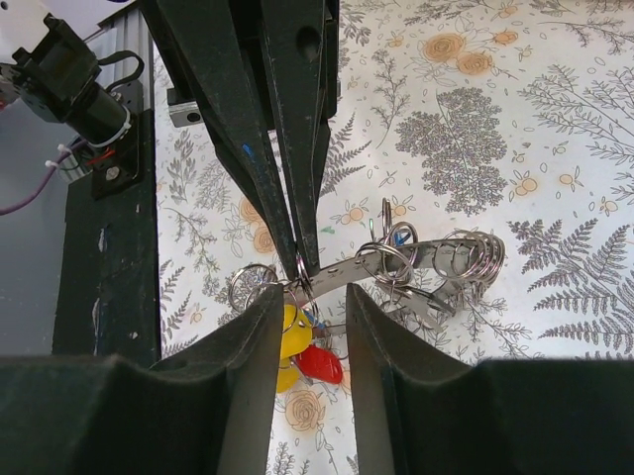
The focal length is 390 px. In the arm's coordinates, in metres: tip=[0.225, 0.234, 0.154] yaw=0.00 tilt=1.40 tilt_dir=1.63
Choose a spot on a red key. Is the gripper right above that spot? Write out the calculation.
Red key: pixel (318, 363)
Where the gripper would land: (383, 367)
Offset right in the picture: about -0.038 m
Offset up in the picture: about 0.000 m
Picture right, in the arm's axes = (cos(yaw), sin(yaw)) = (cos(0.00), sin(0.00)) = (1.000, 0.000)
Picture up, in the arm's axes = (-sin(yaw), cos(yaw)) = (0.000, 1.000)
Move = offset right * picture right + offset up * picture up = -0.038 * (1.000, 0.000) + 0.000 * (0.000, 1.000) = (-0.038, 0.000) m
Target = tip + move = (0.225, 0.234) + (-0.038, 0.000) = (0.187, 0.234) m
Distance to move = sqrt((-0.038)^2 + 0.000^2) = 0.038 m
Lined up (within 0.02 m)? 0.038 >= 0.02, so no
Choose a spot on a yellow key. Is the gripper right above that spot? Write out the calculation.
Yellow key: pixel (298, 336)
Where the gripper would land: (383, 367)
Offset right in the picture: about -0.013 m
Offset up in the picture: about -0.012 m, after correcting for the viewing angle (in raw pixels, the point is above the landing spot)
Picture right, in the arm's axes = (cos(yaw), sin(yaw)) = (cos(0.00), sin(0.00)) = (1.000, 0.000)
Picture up, in the arm's axes = (-sin(yaw), cos(yaw)) = (0.000, 1.000)
Move = offset right * picture right + offset up * picture up = -0.013 * (1.000, 0.000) + (-0.012) * (0.000, 1.000) = (-0.013, -0.012) m
Target = tip + move = (0.225, 0.234) + (-0.013, -0.012) = (0.212, 0.222) m
Distance to move = sqrt((-0.013)^2 + (-0.012)^2) = 0.018 m
Lined up (within 0.02 m)? 0.018 < 0.02, so yes
